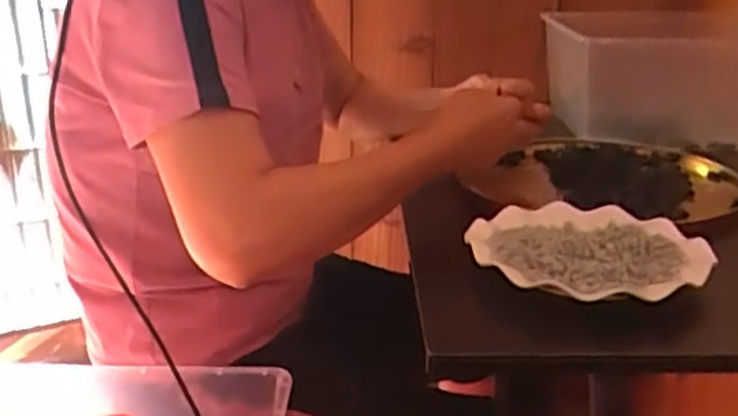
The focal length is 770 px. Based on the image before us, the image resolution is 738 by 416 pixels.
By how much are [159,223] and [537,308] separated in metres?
0.404

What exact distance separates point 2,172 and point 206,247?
115.3 centimetres

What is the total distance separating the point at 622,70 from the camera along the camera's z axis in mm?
1005

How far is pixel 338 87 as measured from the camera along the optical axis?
107.4cm

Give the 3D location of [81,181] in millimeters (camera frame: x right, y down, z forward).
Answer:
(-298, -27, 791)

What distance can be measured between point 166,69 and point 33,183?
1088 millimetres

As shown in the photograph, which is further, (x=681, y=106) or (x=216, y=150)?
(x=681, y=106)

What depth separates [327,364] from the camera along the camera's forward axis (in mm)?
1013

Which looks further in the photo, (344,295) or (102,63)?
(344,295)

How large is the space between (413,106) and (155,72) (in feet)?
1.601

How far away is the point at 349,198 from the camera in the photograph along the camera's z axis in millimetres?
673

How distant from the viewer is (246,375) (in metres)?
0.779

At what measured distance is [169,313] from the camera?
823 millimetres

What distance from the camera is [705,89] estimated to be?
1.060 metres

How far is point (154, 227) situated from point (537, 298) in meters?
0.412

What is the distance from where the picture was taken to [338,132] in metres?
1.158

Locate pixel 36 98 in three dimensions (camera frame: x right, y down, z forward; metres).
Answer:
(-0.695, -0.229, 1.597)

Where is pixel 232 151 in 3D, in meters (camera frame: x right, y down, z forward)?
(-0.113, -0.046, 0.637)

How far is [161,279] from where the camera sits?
82.2cm

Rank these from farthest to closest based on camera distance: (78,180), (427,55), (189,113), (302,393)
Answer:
(427,55)
(302,393)
(78,180)
(189,113)

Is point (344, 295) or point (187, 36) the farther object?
point (344, 295)

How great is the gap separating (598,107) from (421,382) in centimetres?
43.8

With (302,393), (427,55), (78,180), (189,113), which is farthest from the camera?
(427,55)
